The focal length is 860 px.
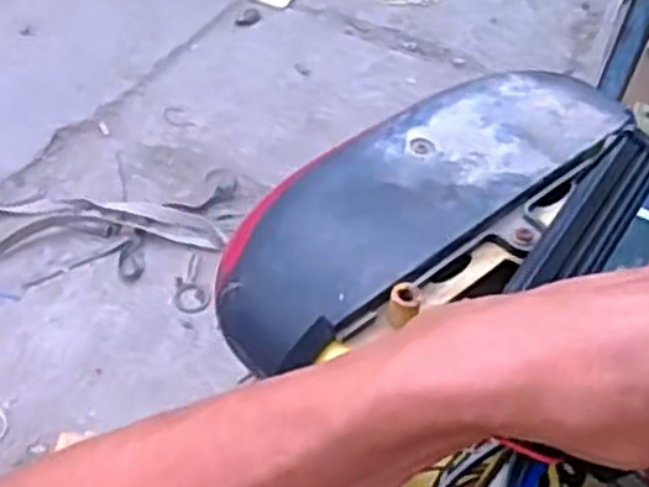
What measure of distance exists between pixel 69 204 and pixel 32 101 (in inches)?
9.09

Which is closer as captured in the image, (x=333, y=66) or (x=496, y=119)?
(x=496, y=119)

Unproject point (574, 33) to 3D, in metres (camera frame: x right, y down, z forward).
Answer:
(0.450, -0.378, 1.577)

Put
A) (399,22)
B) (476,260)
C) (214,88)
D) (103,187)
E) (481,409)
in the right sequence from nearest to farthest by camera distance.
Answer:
(481,409) < (476,260) < (103,187) < (214,88) < (399,22)

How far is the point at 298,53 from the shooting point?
150.7 cm

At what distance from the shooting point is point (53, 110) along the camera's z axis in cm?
135.9

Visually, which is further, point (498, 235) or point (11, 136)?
point (11, 136)

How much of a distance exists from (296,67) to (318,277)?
1.12 metres

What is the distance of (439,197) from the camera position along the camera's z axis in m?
0.45

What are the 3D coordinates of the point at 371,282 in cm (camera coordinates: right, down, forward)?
(2.2, 1.8, 40.8)

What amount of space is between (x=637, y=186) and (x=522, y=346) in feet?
0.56

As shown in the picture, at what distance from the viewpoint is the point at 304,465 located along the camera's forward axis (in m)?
0.28

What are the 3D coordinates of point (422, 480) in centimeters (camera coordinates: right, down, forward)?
(4.0, 9.7, 35.6)

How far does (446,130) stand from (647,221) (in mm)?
124

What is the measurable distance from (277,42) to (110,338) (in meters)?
0.67

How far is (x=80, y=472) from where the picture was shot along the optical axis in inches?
11.59

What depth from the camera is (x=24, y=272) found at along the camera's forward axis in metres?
1.16

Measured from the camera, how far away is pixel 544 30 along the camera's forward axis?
157.1cm

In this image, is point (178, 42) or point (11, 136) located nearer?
point (11, 136)

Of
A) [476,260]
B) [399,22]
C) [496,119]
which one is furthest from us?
[399,22]

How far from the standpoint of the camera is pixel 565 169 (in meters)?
0.47

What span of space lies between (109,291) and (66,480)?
0.88m

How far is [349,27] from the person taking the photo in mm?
1566
